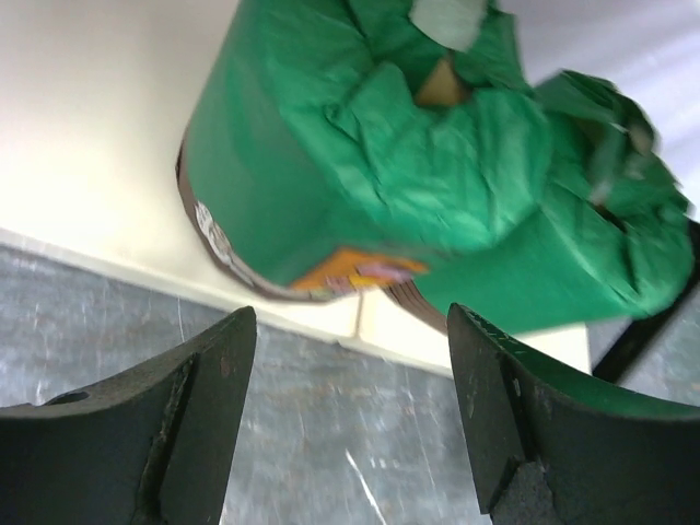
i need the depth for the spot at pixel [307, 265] 6.1 inches.
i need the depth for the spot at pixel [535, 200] 5.6 inches.
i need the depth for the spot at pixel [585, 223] 7.0 inches.
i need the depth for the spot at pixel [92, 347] 7.4 inches.
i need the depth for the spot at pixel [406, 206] 4.6 inches.
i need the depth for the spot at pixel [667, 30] 14.3 inches.
